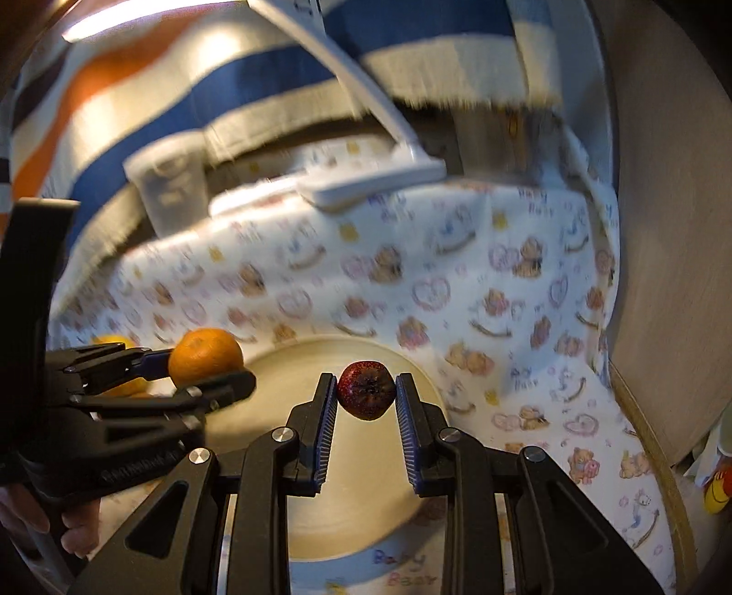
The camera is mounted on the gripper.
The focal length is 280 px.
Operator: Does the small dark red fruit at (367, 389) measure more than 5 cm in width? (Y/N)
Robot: N
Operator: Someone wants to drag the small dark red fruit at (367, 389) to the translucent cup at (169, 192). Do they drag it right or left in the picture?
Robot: left
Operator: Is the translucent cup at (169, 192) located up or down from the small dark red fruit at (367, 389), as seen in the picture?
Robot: up
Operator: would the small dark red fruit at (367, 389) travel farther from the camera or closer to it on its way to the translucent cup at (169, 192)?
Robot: farther
